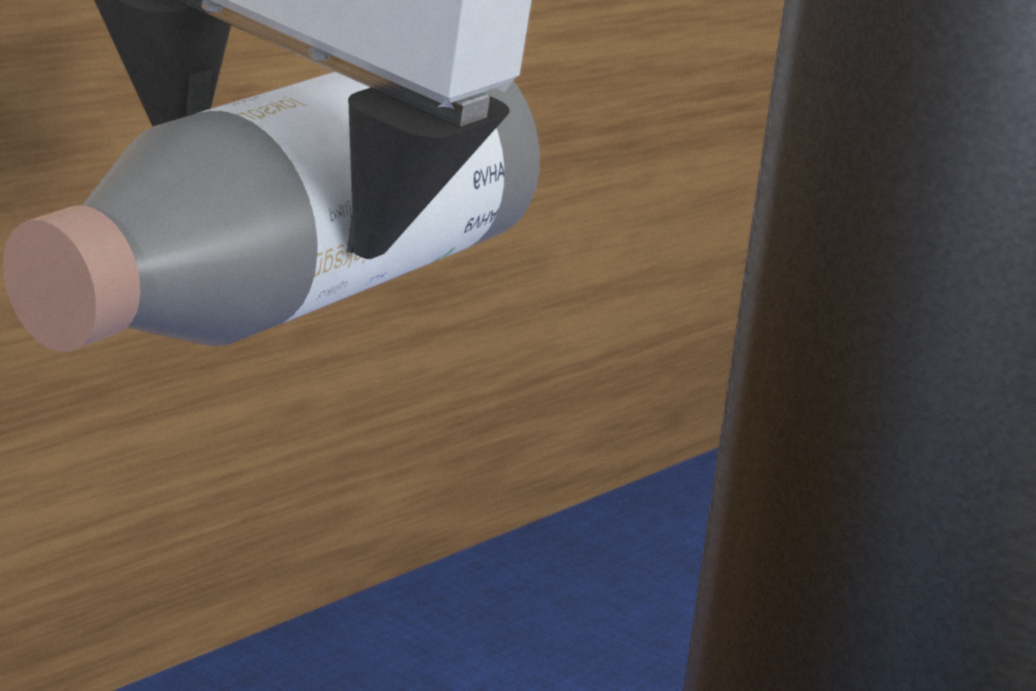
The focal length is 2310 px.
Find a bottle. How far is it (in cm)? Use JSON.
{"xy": [244, 222], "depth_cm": 51.7}
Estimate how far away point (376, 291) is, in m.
0.856
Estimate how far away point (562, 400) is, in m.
0.991
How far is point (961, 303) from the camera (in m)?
0.218
